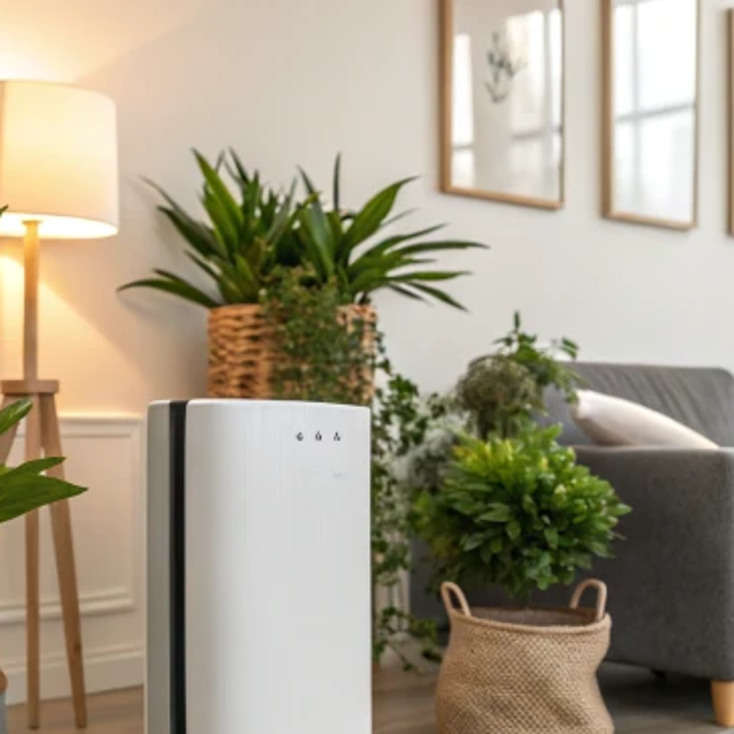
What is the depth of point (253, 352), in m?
3.020
